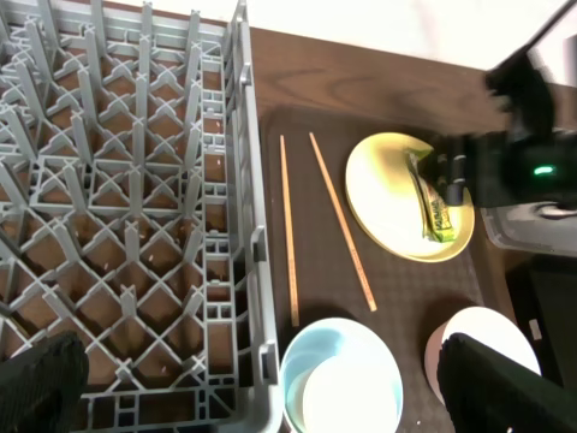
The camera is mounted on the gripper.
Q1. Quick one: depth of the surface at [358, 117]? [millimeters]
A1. That's 562 mm.

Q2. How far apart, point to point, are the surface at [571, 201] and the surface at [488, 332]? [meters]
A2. It's about 0.191 m.

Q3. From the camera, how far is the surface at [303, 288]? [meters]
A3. 0.429 m from the camera.

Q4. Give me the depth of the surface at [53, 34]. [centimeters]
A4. The surface at [53, 34] sits about 43.3 cm away.

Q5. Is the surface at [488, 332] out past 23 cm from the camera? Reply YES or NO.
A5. YES

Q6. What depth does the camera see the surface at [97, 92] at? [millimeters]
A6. 433 mm.

